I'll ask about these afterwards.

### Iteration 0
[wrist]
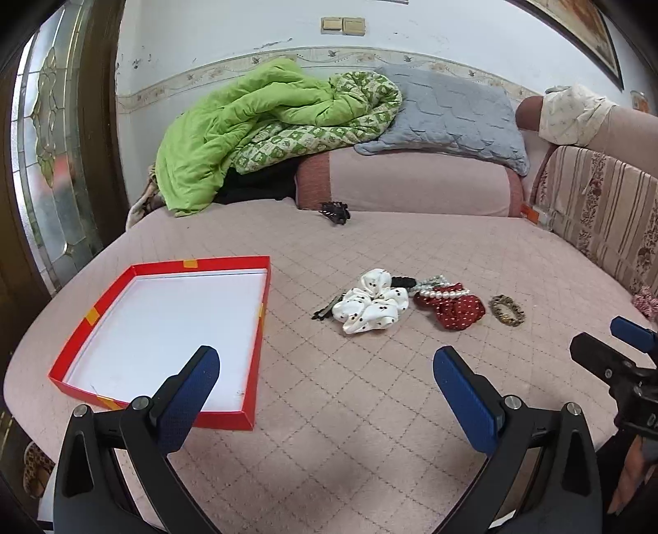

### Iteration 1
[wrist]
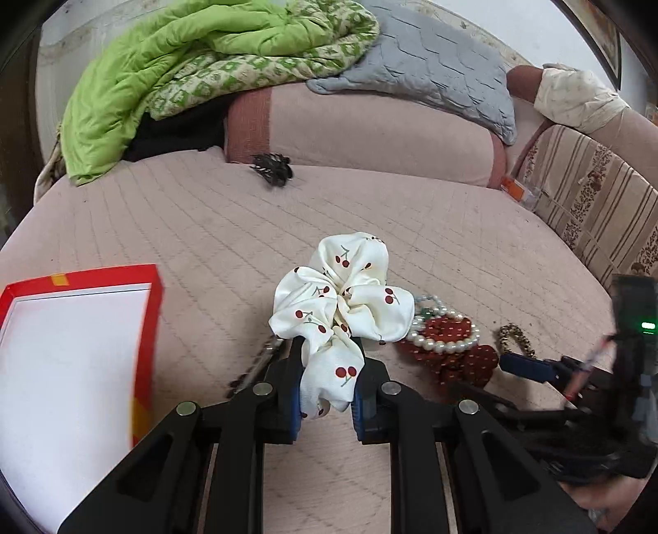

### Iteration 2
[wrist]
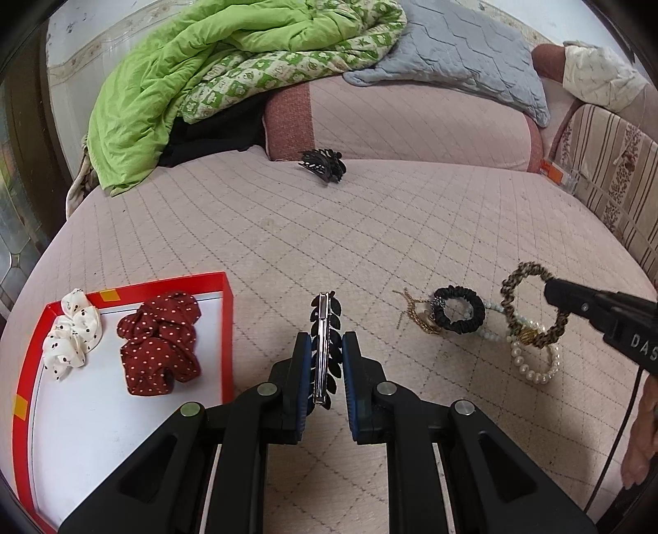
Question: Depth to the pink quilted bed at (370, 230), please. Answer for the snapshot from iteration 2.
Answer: 0.292 m

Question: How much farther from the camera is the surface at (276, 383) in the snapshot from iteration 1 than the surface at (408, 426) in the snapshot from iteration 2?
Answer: 0.023 m

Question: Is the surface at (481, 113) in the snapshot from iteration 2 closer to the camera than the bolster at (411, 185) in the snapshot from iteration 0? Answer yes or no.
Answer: Yes

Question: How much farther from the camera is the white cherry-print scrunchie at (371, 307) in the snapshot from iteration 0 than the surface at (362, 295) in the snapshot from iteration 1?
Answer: 0.149 m

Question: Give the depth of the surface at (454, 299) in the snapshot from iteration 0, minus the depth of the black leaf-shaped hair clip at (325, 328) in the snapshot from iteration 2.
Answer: 0.171 m

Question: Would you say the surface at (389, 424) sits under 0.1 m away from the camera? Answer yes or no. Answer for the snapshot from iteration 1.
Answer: Yes

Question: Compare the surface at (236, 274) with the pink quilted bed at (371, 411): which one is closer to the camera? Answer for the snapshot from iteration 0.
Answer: The pink quilted bed at (371, 411)

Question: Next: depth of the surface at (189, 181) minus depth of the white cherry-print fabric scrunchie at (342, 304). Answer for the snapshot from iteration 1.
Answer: 0.258 m

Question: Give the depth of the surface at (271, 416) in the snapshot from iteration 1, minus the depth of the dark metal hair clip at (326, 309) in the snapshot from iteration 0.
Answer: -0.243 m

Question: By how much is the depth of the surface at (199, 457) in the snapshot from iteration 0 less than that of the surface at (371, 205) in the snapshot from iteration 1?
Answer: 0.237 m

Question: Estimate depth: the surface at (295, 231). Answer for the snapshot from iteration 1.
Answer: 0.304 m

